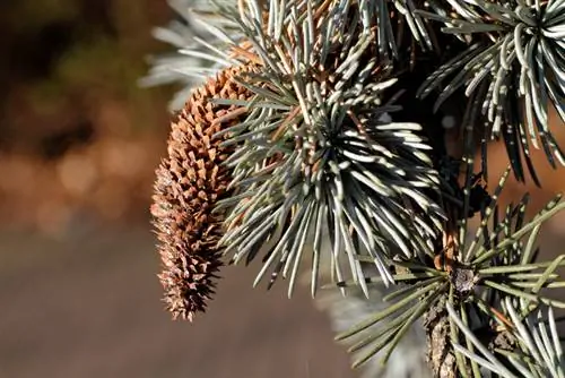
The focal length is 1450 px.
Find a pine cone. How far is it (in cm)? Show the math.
Location: (194, 194)
Edges: (174, 318), (222, 71)
Apparent size = sqrt((222 - 174)^2 + (318 - 71)^2) = 252 px
Actual size ≈ 4.3 cm
Distance = focal length * actual size / apparent size = 1450 * 4.3 / 252 = 24.7 cm
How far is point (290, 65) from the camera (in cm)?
24.6
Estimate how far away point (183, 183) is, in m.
0.248
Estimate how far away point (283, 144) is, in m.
0.240
